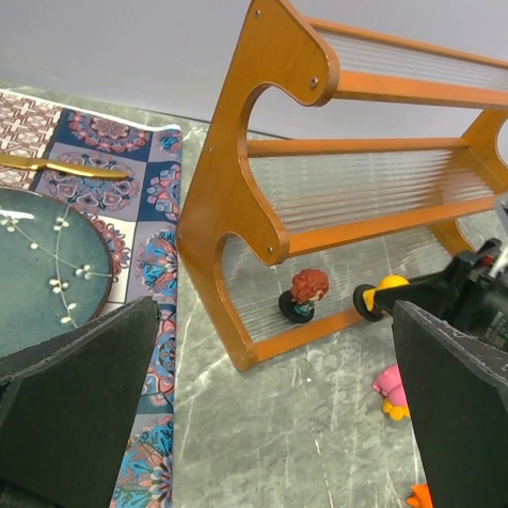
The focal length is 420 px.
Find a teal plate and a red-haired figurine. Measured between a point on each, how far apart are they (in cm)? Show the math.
Teal plate: at (30, 260), depth ≈ 41.9 cm
Red-haired figurine: at (310, 283), depth ≈ 47.0 cm
Offset across the image ≈ 28.6 cm
Depth offset = 47.0 - 41.9 = 5.1 cm
Straight-line distance = sqrt(offset across the image^2 + depth offset^2) = sqrt(28.6^2 + 5.1^2) = 29.1 cm
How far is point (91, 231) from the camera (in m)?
0.45
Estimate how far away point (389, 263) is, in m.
0.67
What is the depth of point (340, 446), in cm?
44.4
